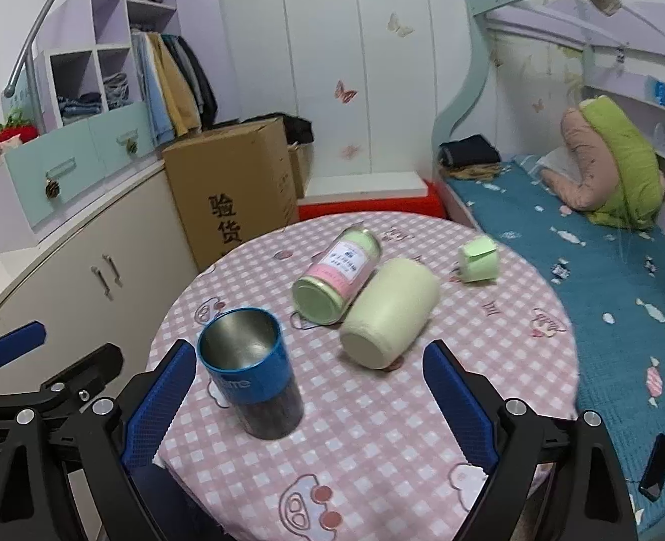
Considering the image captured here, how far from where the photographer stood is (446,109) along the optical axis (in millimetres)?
1509

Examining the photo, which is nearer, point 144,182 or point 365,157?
point 144,182

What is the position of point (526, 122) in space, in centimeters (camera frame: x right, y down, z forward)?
(123.4, -89.3, 148.6)

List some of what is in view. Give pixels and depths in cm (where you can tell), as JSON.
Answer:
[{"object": "pink-labelled tin", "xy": [339, 276], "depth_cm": 35.6}, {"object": "pale green cup", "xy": [387, 319], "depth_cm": 28.5}, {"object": "dark phone", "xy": [658, 460]}, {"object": "small green lid", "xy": [477, 259], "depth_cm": 37.6}]

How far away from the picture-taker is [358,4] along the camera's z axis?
3.910 ft

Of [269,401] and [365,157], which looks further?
[365,157]

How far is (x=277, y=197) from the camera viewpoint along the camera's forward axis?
3.765ft

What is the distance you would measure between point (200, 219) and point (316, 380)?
1.087m

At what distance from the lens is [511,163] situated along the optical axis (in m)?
1.626

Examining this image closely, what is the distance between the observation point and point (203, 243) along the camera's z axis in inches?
50.05

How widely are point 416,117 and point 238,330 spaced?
1.713m

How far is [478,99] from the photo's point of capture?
1.450m

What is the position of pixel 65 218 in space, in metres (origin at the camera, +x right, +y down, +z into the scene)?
(-0.831, -0.155, 0.688)

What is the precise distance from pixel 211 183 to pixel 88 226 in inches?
20.40

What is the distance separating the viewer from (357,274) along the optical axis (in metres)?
0.377

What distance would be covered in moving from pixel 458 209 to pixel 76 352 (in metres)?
1.583

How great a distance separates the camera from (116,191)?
2.807 feet

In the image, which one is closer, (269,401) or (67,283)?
(269,401)
